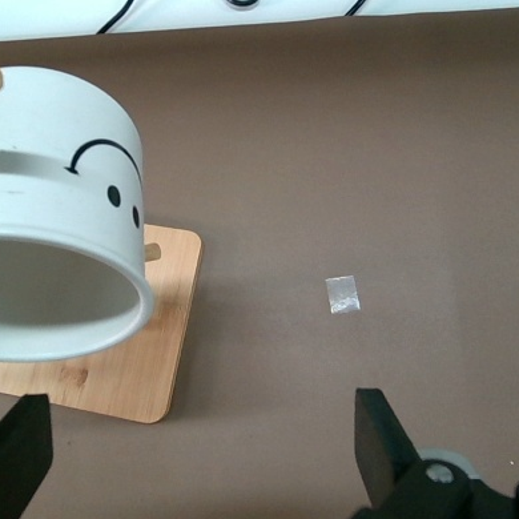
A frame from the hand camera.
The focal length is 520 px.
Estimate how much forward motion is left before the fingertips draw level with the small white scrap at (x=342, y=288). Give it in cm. About 26.9 cm along the axis.
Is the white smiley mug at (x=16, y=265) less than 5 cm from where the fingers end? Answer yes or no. no
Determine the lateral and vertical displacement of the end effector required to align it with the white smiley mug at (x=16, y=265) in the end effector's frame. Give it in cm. The sideways and vertical offset from the gripper's axis to the white smiley mug at (x=16, y=265) is 8.4 cm to the left and 3.3 cm up.
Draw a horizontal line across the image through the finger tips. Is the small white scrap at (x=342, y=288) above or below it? The small white scrap at (x=342, y=288) appears above the finger tips in the image.
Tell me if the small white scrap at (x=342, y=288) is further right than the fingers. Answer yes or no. yes
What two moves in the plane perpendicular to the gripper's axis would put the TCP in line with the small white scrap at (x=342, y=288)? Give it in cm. Move 9.8 cm to the right and 2.9 cm down.
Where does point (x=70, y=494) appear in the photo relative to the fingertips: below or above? In the photo, point (x=70, y=494) is below the fingertips.
